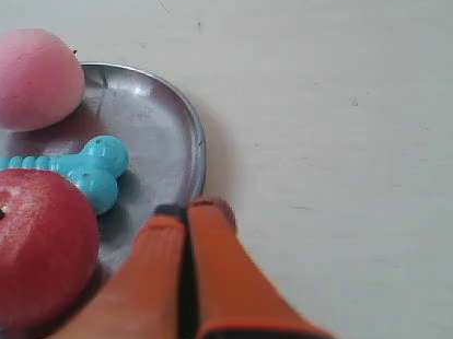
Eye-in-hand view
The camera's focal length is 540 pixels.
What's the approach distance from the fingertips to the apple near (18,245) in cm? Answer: 10.5
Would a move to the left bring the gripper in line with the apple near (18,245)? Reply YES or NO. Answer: YES
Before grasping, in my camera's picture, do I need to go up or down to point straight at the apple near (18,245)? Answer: down
